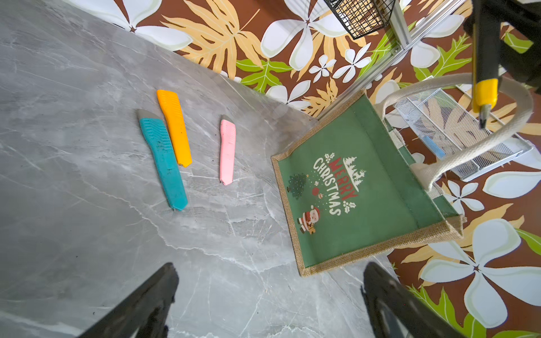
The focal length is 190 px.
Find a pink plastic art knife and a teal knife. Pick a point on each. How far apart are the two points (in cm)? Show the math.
Pink plastic art knife: at (228, 130), depth ≈ 39.4 cm
Teal knife: at (153, 126), depth ≈ 28.6 cm
Offset in the image plane ≈ 9.1 cm
Depth offset = 39.4 - 28.6 = 10.8 cm
Distance = √(offset in the image plane² + depth offset²) = √(9.1² + 10.8²) = 14.1 cm
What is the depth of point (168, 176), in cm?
26.8
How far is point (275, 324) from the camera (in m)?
0.276
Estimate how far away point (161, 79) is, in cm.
36.5
